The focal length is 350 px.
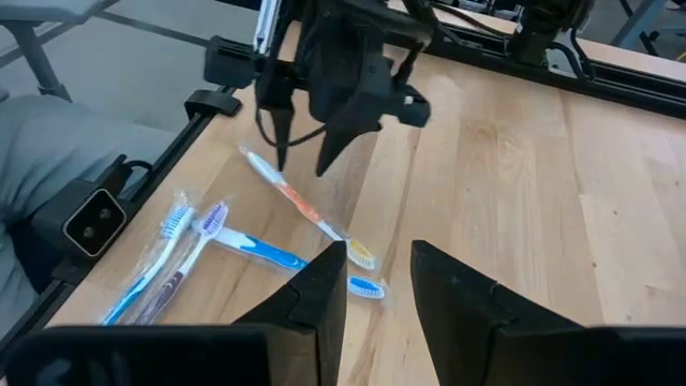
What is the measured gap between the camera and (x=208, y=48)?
22.9 centimetres

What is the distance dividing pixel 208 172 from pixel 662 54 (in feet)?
10.858

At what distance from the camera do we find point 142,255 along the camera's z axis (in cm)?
27.9

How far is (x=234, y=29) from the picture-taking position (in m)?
1.957

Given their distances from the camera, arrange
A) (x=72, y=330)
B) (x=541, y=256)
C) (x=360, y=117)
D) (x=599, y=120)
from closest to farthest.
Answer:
1. (x=72, y=330)
2. (x=360, y=117)
3. (x=541, y=256)
4. (x=599, y=120)

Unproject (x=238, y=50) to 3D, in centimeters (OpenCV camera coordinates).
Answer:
(-7.2, -9.8, 23.4)

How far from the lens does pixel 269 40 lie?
47.6 cm

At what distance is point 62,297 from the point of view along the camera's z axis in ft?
0.828

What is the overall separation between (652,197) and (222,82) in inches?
18.50

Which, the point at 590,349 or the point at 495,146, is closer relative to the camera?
the point at 590,349

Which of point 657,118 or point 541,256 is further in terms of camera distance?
point 657,118

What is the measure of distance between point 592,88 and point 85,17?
2.623 ft

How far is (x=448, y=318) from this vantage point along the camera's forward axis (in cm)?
7.7

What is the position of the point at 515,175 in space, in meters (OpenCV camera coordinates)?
(0.192, -0.022, 0.388)

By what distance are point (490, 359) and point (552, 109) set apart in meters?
0.512

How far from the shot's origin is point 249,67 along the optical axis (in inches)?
9.33

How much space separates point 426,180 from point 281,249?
6.66 inches

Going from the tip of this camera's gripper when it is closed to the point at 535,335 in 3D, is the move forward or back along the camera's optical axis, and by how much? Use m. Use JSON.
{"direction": "back", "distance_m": 0.061}

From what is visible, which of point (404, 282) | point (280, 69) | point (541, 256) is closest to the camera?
point (280, 69)

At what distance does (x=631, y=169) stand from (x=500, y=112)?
0.169 metres

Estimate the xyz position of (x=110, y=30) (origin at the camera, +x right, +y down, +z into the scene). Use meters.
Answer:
(-1.241, -0.870, 1.816)

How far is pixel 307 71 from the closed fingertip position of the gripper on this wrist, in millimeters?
176

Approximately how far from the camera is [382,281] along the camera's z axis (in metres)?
0.291

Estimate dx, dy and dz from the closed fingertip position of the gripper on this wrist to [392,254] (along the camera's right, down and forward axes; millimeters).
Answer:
(33, 35, 199)

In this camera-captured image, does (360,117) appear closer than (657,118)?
Yes

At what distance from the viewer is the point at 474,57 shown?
509mm

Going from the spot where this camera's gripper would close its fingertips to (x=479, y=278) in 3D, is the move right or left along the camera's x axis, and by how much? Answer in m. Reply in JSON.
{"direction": "right", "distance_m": 0.020}
